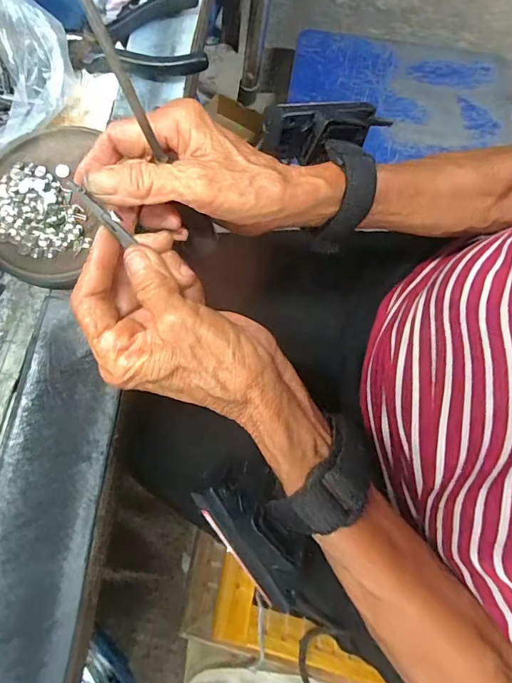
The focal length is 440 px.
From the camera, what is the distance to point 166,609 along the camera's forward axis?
0.835 metres

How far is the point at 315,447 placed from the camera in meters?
0.226

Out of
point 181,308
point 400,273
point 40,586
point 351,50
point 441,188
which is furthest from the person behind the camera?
point 351,50

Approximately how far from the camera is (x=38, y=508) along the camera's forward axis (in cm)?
23.8

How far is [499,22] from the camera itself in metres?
1.179

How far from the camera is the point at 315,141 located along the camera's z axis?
10.16 inches

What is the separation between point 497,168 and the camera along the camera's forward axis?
0.285 metres

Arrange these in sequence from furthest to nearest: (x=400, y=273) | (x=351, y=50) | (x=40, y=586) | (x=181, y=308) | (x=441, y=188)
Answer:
(x=351, y=50), (x=400, y=273), (x=441, y=188), (x=40, y=586), (x=181, y=308)

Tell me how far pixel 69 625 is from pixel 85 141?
28.0 cm

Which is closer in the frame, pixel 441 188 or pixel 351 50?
pixel 441 188

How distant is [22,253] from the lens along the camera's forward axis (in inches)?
10.36

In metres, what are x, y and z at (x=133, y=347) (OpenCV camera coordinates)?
(-0.060, 0.001, 0.212)

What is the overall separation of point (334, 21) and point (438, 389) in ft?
4.190

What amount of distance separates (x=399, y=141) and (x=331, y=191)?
32.00 inches

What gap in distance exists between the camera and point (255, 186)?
0.707ft

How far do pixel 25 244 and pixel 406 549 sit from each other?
0.270 meters

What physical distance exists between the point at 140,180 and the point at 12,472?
170 mm

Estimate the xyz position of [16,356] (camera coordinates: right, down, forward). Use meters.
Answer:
(-0.147, 0.007, 0.260)

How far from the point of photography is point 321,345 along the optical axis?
0.419m

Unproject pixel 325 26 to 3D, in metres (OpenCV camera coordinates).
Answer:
(0.204, -0.908, 1.156)

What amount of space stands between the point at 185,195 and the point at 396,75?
99.9 cm

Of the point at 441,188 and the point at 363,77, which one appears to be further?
the point at 363,77

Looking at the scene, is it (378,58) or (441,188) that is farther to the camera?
(378,58)
